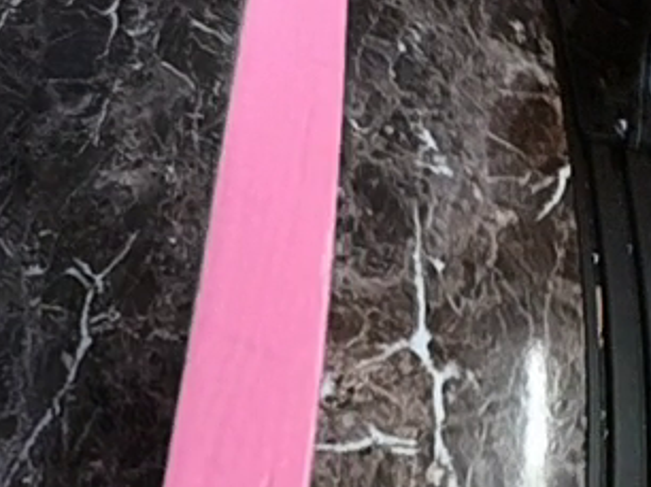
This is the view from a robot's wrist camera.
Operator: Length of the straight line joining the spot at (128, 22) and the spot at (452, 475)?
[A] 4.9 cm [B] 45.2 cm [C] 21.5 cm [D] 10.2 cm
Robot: B
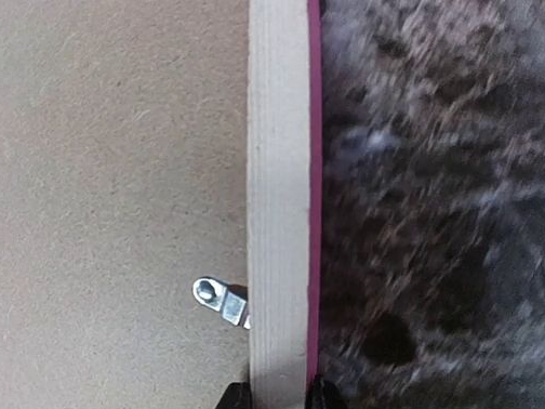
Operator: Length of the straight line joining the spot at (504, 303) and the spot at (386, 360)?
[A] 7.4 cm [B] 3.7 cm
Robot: B
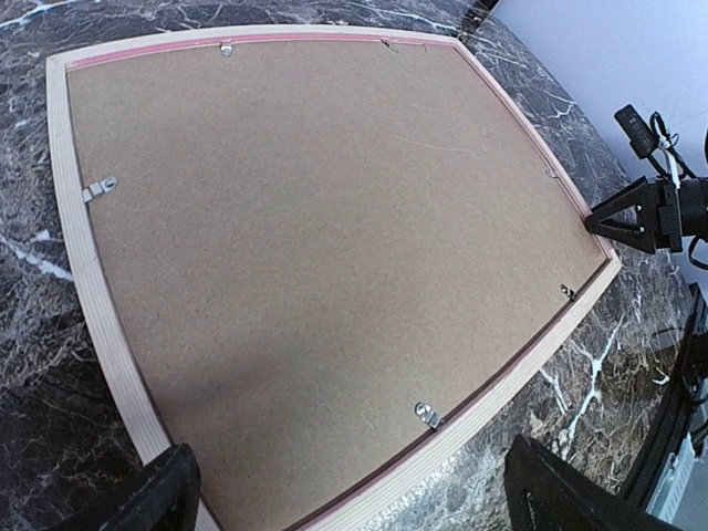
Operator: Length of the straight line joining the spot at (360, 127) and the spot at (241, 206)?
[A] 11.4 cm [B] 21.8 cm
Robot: A
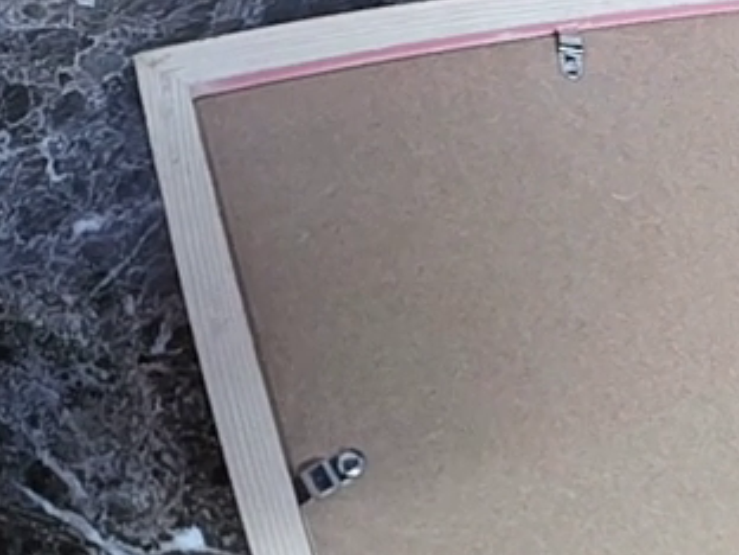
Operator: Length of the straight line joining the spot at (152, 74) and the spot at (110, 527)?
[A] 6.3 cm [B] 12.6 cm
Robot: B
